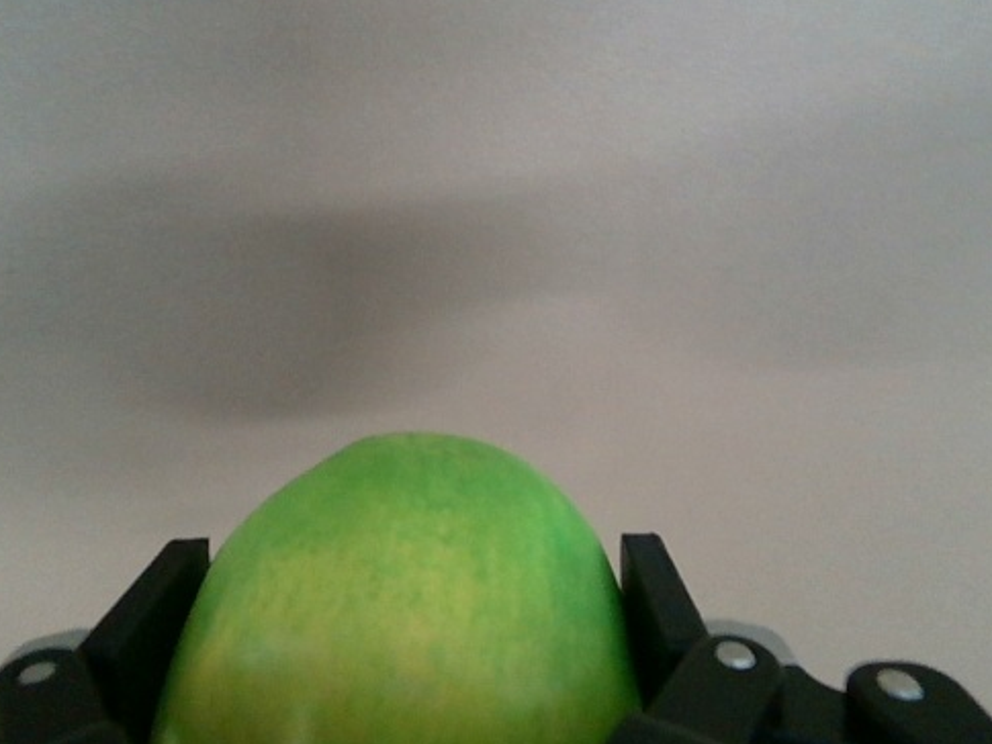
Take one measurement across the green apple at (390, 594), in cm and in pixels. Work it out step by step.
Actual size ~ 6.4 cm
Edges: (199, 594), (618, 594)
Apparent size = 618 - 199 = 419 px
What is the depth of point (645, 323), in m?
0.283
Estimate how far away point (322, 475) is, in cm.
12.5
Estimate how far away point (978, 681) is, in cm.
39.2
